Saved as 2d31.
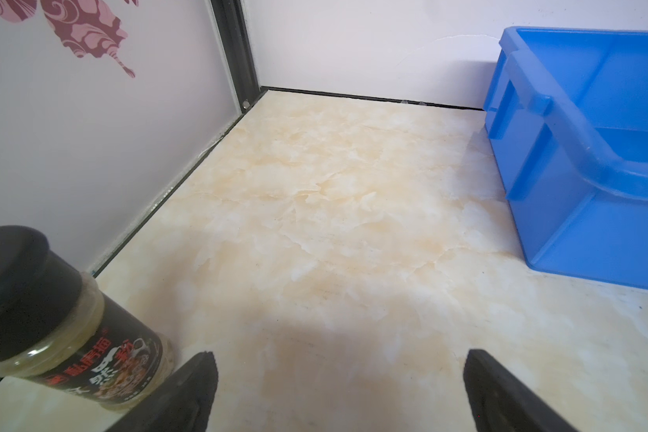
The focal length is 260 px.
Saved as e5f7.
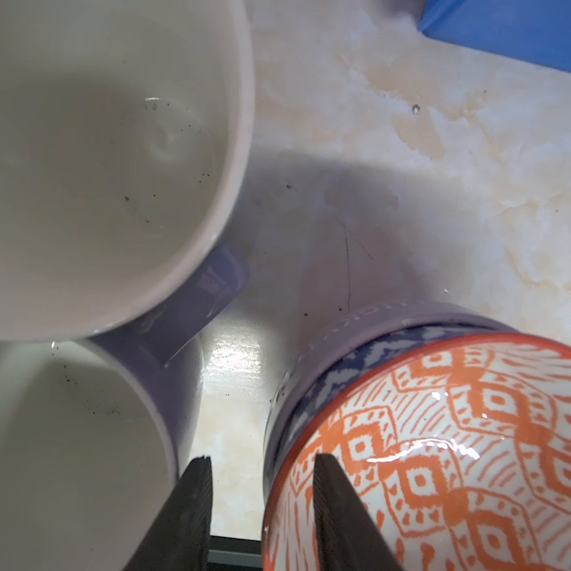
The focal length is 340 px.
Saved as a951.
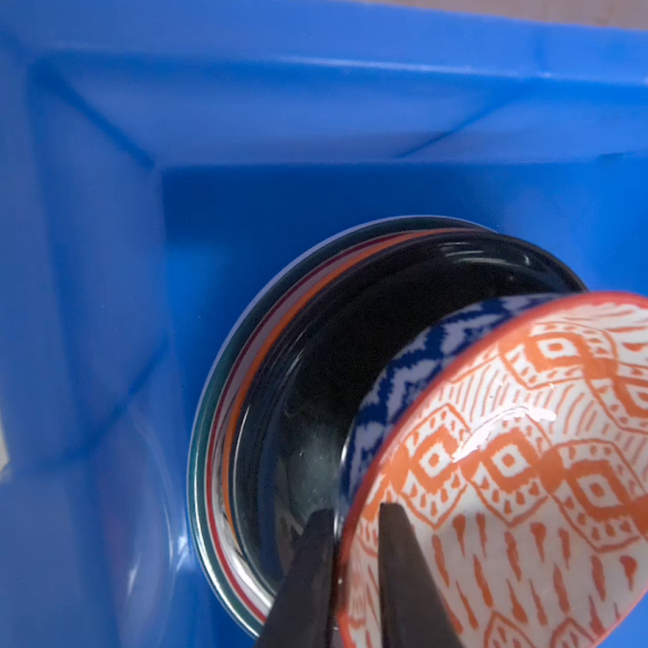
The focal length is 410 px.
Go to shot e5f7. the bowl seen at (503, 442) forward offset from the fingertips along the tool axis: 3 centimeters
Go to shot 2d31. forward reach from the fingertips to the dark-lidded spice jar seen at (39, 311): 1 centimeter
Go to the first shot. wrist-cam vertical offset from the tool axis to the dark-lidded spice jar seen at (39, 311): Up: 2 centimeters
